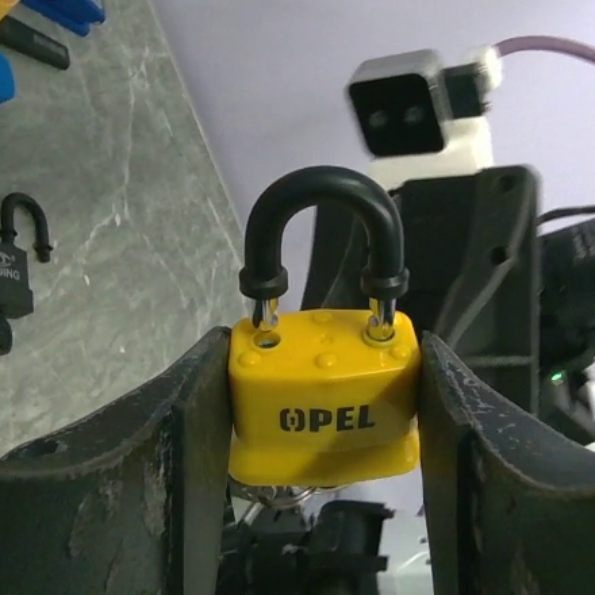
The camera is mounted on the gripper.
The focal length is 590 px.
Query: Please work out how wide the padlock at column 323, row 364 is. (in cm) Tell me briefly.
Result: Maybe 4.1cm.
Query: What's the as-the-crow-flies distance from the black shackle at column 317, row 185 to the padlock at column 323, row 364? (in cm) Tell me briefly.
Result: Close to 3.8cm.
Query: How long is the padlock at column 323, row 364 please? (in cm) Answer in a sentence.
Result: I make the padlock at column 323, row 364 about 7.1cm.
